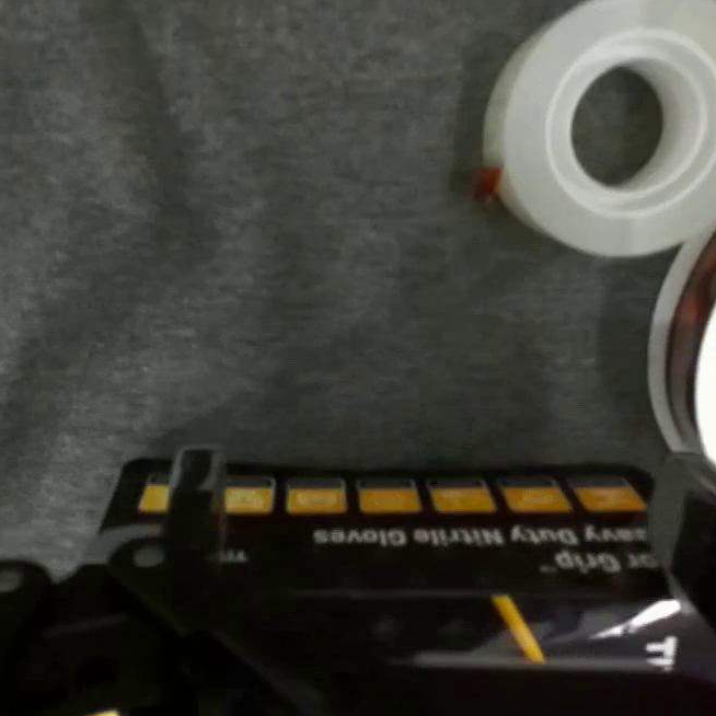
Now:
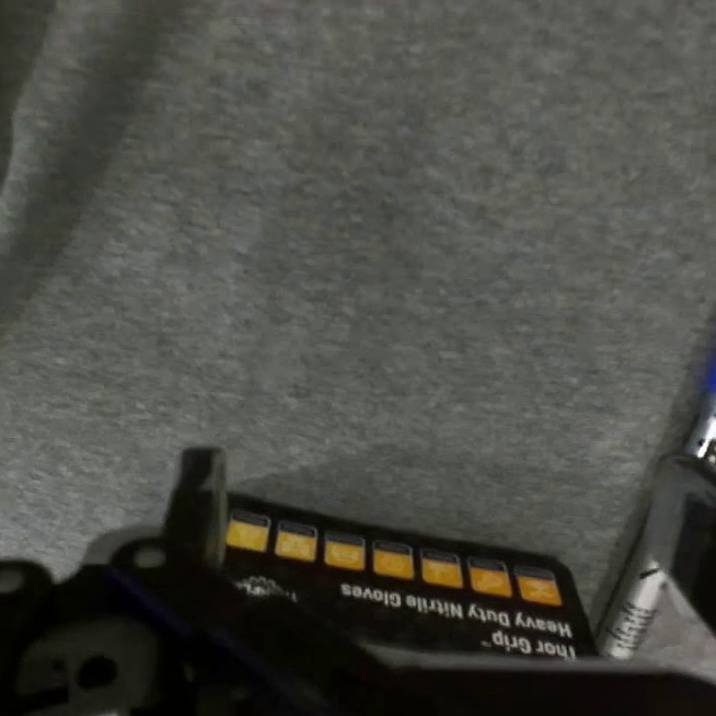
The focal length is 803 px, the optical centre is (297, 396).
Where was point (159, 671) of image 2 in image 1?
on the gripper
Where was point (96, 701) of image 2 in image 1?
on the gripper
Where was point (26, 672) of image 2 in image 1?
on the gripper
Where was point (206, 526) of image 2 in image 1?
on the gripper
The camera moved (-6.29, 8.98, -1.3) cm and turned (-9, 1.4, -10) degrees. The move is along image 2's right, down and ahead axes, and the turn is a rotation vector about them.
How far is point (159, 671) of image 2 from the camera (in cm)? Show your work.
Same point in image 1: it moves with the camera, so can't triangulate
Estimated depth ≈ 11.4 cm
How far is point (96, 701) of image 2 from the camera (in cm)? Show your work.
Same point in image 1: it moves with the camera, so can't triangulate
Estimated depth ≈ 11.3 cm
